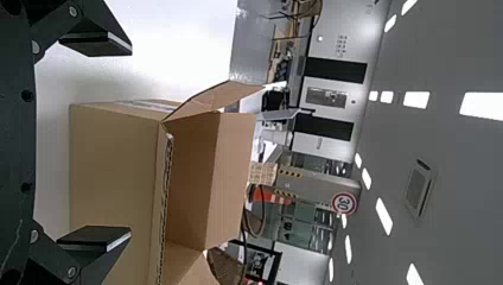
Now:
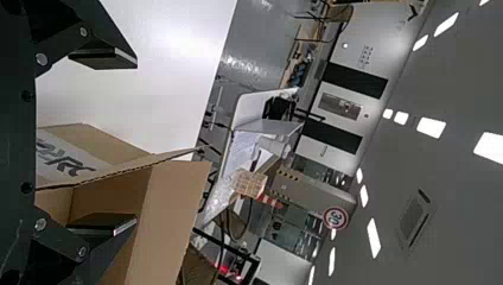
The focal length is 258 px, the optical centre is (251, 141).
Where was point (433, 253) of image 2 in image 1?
[443, 216]
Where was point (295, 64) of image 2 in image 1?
[277, 63]
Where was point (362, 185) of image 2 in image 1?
[363, 169]
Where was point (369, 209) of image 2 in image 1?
[374, 190]
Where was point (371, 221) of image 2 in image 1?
[379, 200]
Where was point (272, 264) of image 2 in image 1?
[290, 264]
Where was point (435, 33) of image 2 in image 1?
[403, 11]
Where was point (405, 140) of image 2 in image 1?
[394, 117]
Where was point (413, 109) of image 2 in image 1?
[396, 86]
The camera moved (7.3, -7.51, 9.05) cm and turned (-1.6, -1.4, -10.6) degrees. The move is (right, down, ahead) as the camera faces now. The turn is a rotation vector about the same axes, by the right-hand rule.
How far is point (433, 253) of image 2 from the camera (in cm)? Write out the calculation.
Same point in image 1: (443, 216)
Lens distortion: small
Without the rotation = (443, 216) rotated by (1.6, 1.4, 10.6) degrees = (434, 244)
Disparity in y = 244 - 253 = -9 px, too small to triangulate
Depth by eye ≈ 298.2 cm
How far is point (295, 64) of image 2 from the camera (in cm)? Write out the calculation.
Same point in image 1: (277, 63)
Lens distortion: small
Without the rotation = (277, 63) rotated by (1.6, 1.4, 10.6) degrees = (298, 62)
Disparity in x = 298 - 295 = 3 px, too small to triangulate
Depth by eye ≈ 483.3 cm
